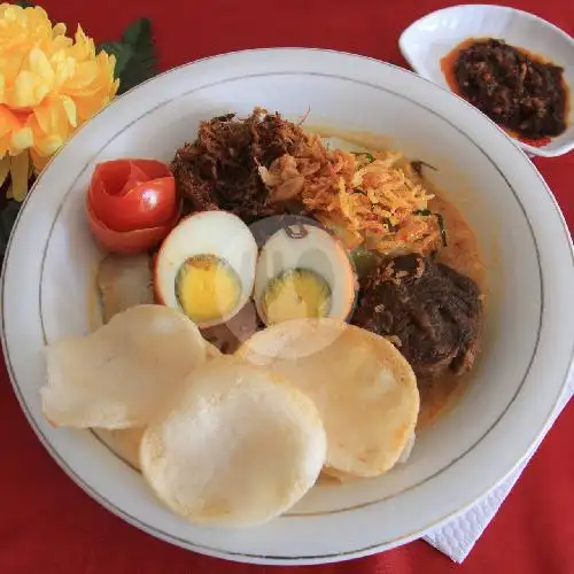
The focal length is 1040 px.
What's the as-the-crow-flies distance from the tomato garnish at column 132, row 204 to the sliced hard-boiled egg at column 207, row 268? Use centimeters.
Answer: Roughly 4.2 centimetres
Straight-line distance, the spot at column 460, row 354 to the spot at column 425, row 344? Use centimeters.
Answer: Roughly 1.6 centimetres
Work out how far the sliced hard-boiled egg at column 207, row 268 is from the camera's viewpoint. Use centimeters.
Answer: Roughly 44.8 centimetres
